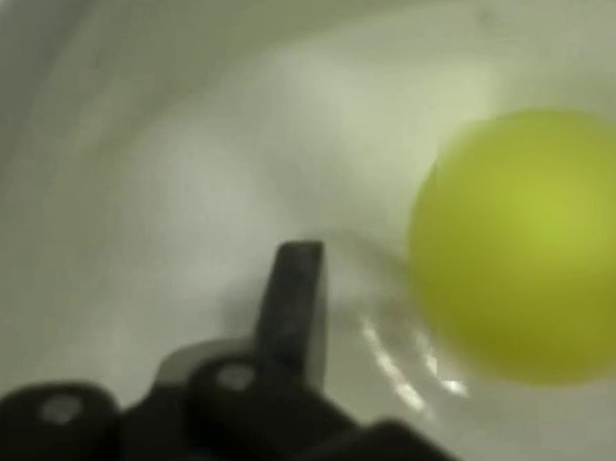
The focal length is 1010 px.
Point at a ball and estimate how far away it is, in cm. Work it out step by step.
Pixel: (546, 247)
Opposite edges: (547, 109), (547, 384)
Apparent span = 384 - 109 = 275 px
Physical span ~ 4.2 cm
Depth = focal length * physical span / apparent span = 1010 * 4.2 / 275 = 15.4 cm
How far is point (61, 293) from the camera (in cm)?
14.1
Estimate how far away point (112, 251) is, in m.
0.15
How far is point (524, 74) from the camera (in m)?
0.16
